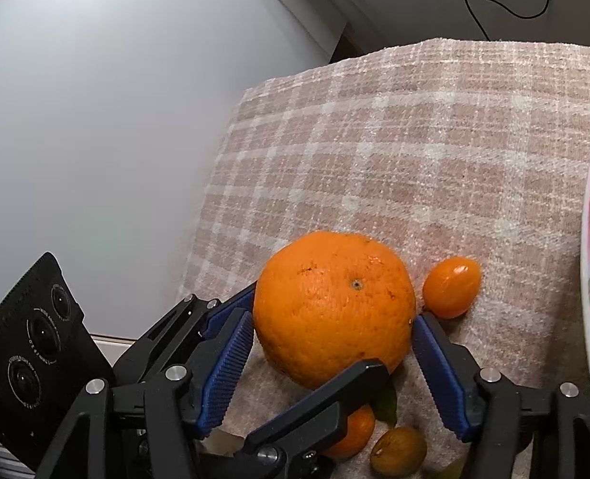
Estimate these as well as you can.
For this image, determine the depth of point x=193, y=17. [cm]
28.2 centimeters
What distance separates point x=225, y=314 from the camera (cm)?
14.9 centimeters
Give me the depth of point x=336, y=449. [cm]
11.6 centimeters
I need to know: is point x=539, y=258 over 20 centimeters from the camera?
nope
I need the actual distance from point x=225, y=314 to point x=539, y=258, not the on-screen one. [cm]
15.7 centimeters
